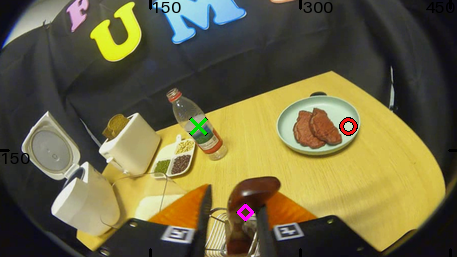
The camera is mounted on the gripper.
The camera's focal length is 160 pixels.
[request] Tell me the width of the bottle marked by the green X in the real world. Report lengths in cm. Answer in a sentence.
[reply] To fit around the bottle marked by the green X, the fingers should spread 5.7 cm.
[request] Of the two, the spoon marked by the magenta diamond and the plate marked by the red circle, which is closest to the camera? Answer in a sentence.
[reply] Between the spoon marked by the magenta diamond and the plate marked by the red circle, the one closer to the camera is the spoon.
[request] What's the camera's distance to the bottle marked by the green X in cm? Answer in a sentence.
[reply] The bottle marked by the green X has a depth from the camera of 35.1 cm.
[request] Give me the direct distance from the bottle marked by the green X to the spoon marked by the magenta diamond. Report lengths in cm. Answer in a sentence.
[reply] distance from the bottle marked by the green X to the spoon marked by the magenta diamond is roughly 27.2 cm
